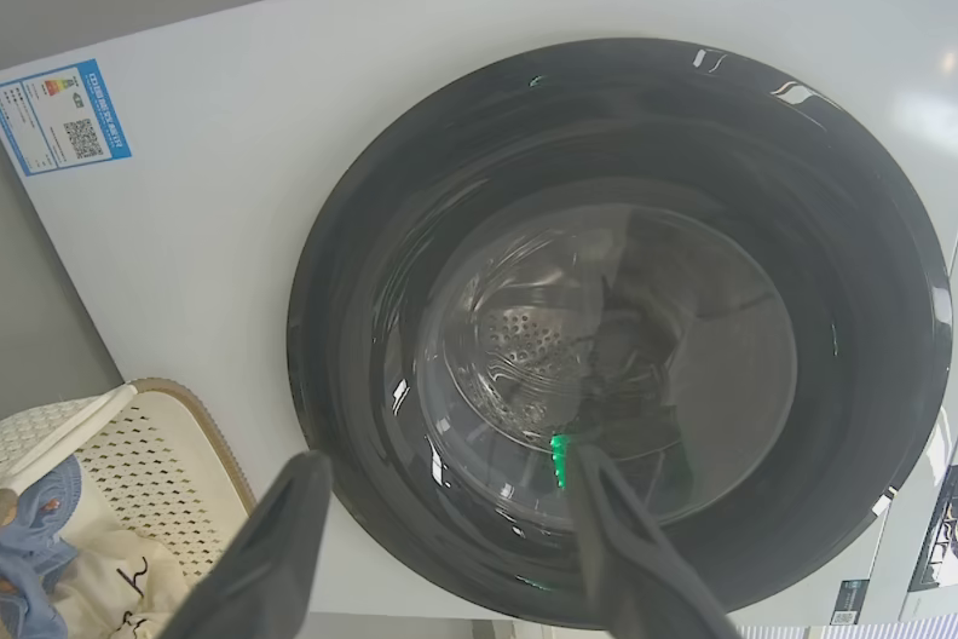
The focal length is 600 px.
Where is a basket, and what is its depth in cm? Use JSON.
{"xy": [144, 441], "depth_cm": 49.9}
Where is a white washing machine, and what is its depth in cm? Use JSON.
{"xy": [676, 201], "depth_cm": 38.3}
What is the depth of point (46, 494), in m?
0.390
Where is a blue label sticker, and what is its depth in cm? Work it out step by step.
Pixel: (58, 120)
Endpoints: (45, 72), (71, 166)
Apparent size = √((71 - 45)² + (166 - 72)²) = 98 px
Physical size ≈ 6.3 cm
Distance from the camera = focal length × physical size / apparent size = 600 × 6.3 / 98 = 38.6 cm
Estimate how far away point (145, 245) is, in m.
0.453
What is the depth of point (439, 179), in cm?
36.8
